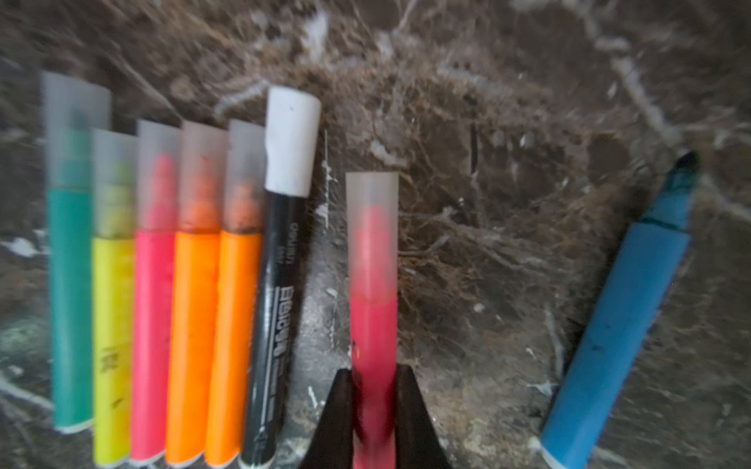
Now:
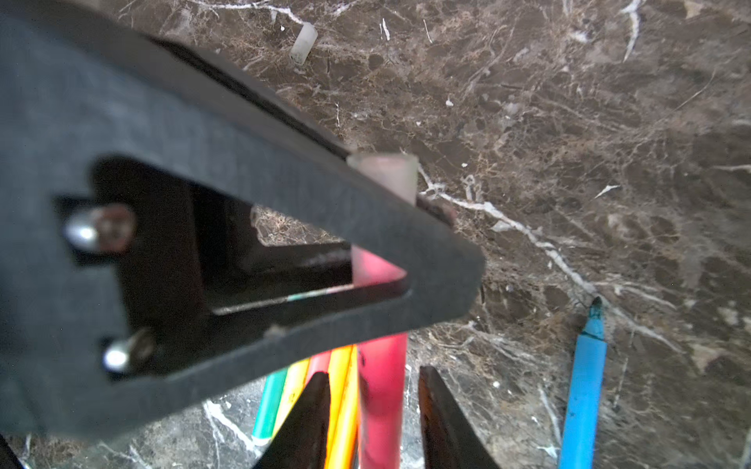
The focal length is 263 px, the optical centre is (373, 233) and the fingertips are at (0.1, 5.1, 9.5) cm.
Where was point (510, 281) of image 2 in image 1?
[530, 127]
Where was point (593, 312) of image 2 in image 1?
[678, 182]
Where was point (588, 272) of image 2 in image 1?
[679, 105]
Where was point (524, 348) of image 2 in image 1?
[533, 250]
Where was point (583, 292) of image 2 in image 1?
[659, 145]
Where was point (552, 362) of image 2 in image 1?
[576, 268]
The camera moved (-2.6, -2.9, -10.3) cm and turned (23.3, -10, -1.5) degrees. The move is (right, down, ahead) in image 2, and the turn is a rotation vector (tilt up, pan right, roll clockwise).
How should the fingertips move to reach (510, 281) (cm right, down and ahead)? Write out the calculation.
Match in image 1: (530, 127)
Lens distortion: small
Corrected for the turn = (530, 127) rotated by (-23.3, 10, 1.5) degrees = (586, 238)
Shift in x = 586 − 510 = 76 px
Pixels from centre = 586 − 373 = 213 px
Depth = (focal length × move right − pixels from centre × move ahead) ÷ shift = (263 × (-2.6) − 213 × (-10.3)) ÷ 76 = (-683.8 − (-2193.9)) ÷ 76 = 1510.1 ÷ 76 = 19.9 cm
Right of the camera ≈ 10.3 cm
Down from the camera ≈ 3.4 cm
Offset = (right, down, depth) − fingertips = (10.3, 3.4, 19.9) − (0.1, 5.1, 9.5) = (10.2, -1.7, 10.4) cm
If I closed now, would that point be between the fingertips? no
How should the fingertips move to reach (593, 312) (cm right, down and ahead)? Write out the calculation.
Match in image 1: (678, 182)
Lens distortion: small
Corrected for the turn = (678, 182) rotated by (-23.3, 10, 1.5) degrees = (819, 303)
Shift in x = 819 − 593 = 226 px
Pixels from centre = 819 − 373 = 446 px
Depth = (focal length × move right − pixels from centre × move ahead) ÷ shift = (263 × (-2.6) − 446 × (-10.3)) ÷ 226 = (-683.8 − (-4593.8)) ÷ 226 = 3910 ÷ 226 = 17.3 cm
Right of the camera ≈ 14.4 cm
Down from the camera ≈ 4.9 cm
Offset = (right, down, depth) − fingertips = (14.4, 4.9, 17.3) − (0.1, 5.1, 9.5) = (14.3, -0.2, 7.8) cm
If I closed now, would that point be between the fingertips? no
